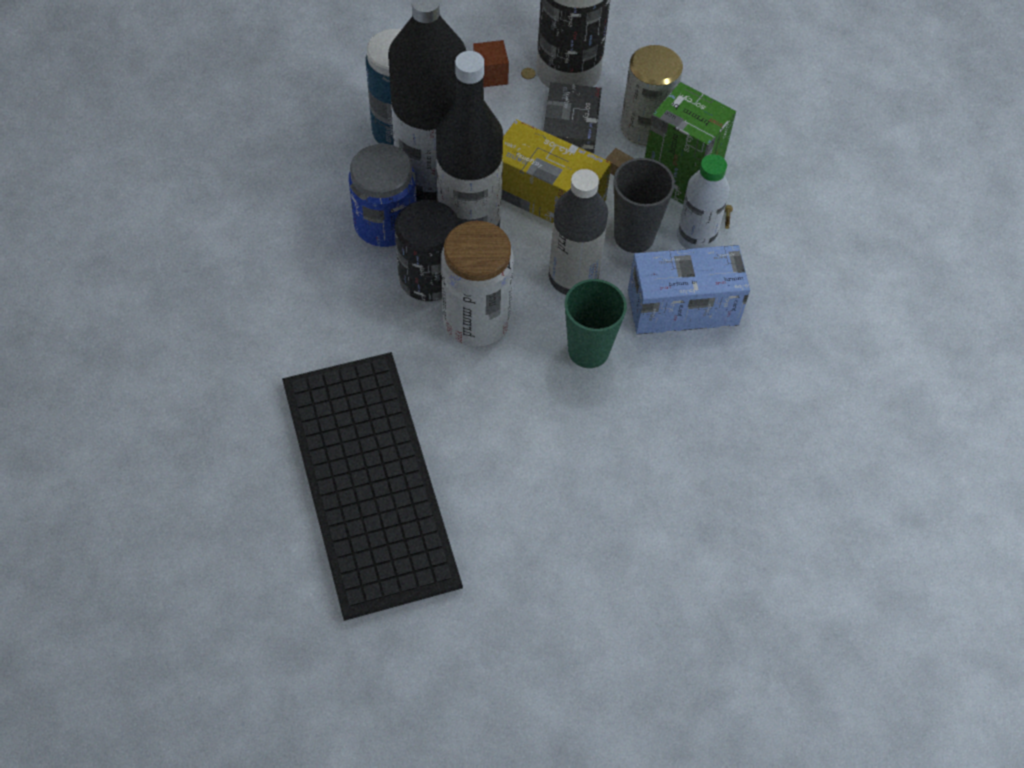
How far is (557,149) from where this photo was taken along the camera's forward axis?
1.67 metres

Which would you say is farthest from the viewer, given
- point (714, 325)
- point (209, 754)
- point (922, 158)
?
point (922, 158)

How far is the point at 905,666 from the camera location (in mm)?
1429

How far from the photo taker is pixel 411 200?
1.62 metres

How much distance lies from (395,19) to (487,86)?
0.570 feet

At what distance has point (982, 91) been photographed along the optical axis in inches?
72.15

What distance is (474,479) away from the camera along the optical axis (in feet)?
5.00

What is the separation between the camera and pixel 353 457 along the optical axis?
4.963ft

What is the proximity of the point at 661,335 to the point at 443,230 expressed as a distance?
0.29 m

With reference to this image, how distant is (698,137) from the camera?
1.61 meters

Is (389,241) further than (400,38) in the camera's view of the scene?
Yes

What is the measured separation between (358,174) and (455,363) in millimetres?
248

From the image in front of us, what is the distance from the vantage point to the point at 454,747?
1.37 meters

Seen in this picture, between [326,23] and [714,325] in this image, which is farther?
[326,23]

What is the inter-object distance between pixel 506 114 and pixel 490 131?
295 millimetres

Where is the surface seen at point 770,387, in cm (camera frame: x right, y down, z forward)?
(30.2, 0.4, 159.3)

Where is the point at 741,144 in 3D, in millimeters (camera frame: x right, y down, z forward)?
(299, -312, 1775)
